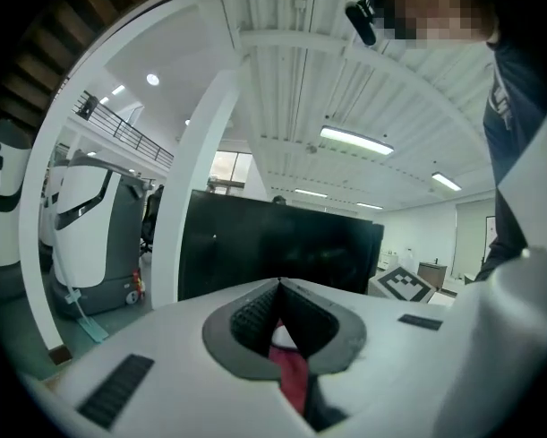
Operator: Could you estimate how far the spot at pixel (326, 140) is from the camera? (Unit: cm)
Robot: 224.4 centimetres
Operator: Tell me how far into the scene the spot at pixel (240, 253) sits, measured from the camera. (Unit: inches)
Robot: 8.8 inches
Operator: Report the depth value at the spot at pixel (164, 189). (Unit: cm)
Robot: 87.9 centimetres
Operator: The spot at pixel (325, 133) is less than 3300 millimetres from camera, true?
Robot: Yes
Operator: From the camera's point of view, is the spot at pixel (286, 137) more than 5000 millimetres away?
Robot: No
